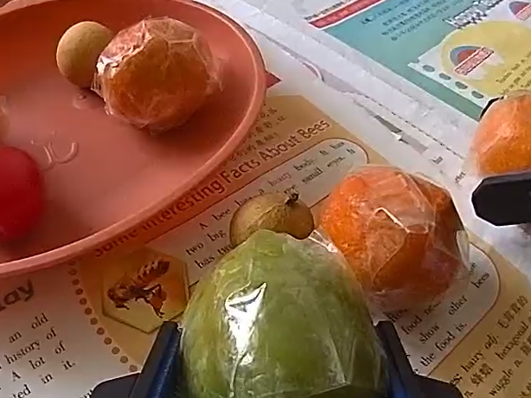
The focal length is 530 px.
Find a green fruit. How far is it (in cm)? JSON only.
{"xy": [281, 351], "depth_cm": 9.0}
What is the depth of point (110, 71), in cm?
16.2
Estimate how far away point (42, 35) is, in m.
0.202
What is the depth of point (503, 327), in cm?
14.8
